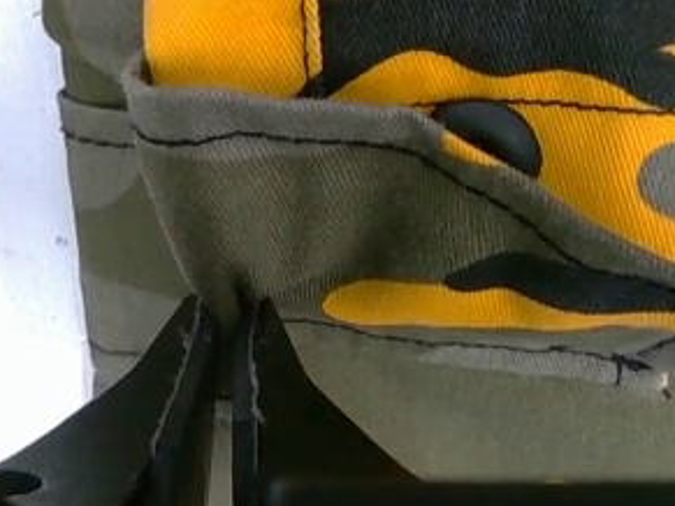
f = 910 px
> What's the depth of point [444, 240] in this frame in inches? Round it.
6 in
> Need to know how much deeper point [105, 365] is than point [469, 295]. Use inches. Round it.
1 in
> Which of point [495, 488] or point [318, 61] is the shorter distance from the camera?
Point [495, 488]
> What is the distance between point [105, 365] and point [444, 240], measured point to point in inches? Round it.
3 in
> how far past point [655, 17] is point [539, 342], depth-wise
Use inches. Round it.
1 in
